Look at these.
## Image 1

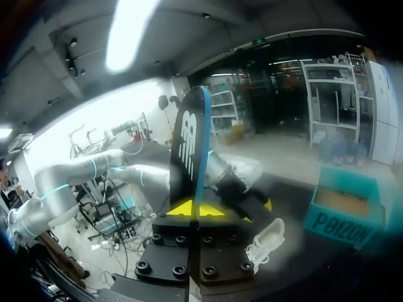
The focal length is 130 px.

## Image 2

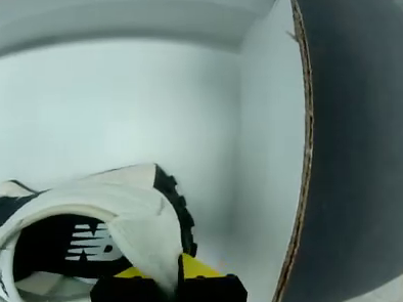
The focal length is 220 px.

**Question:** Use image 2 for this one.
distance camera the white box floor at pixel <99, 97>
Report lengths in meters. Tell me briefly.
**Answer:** 0.18 m from the camera.

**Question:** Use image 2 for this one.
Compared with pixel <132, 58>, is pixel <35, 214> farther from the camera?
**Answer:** Nope

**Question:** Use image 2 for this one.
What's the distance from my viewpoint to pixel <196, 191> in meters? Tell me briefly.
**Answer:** About 0.19 m from the camera.

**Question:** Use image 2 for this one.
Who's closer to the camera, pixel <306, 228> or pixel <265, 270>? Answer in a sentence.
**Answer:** That's pixel <265, 270>.

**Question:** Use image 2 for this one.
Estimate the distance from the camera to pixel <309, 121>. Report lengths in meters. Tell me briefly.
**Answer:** 0.10 m.

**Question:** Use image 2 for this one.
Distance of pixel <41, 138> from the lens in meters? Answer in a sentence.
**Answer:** Its depth is about 0.17 m.

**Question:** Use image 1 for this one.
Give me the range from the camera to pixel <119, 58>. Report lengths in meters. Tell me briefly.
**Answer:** Around 2.23 m.

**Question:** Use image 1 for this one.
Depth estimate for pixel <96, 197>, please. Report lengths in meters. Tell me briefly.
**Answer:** Maybe 1.57 m.

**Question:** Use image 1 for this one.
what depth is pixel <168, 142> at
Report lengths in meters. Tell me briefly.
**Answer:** Maybe 5.02 m.

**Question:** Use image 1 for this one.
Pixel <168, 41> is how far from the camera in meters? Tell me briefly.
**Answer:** 2.69 m or so.

